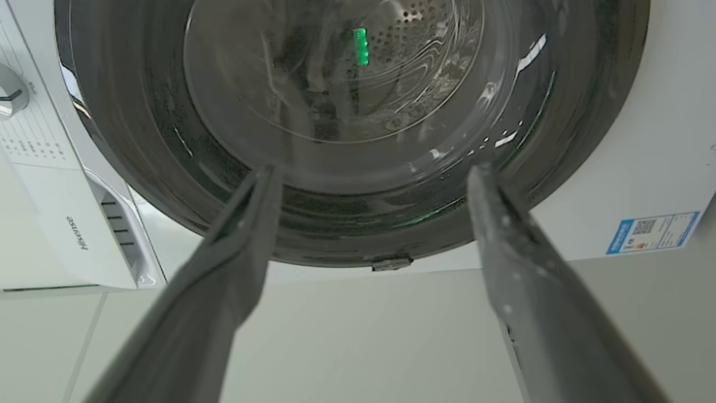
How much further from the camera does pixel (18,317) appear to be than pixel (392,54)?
80.4 cm
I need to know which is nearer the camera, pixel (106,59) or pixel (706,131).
pixel (106,59)
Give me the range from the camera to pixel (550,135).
47.3 cm
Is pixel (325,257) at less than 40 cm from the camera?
no
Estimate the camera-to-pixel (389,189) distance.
54.9 cm
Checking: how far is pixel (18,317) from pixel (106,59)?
120.6 cm
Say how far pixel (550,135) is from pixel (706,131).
22.7 cm
